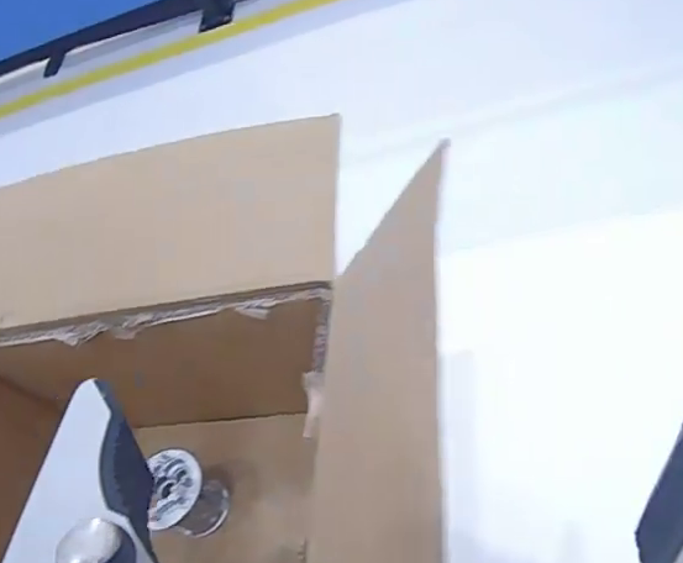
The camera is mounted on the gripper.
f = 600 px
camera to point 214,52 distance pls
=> 7.3 ft.
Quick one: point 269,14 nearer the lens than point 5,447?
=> No.
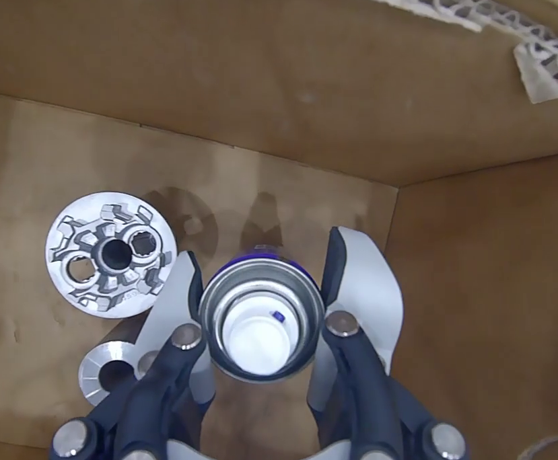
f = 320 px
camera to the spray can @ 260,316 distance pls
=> 0.3 ft.
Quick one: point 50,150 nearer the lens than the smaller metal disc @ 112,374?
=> No.
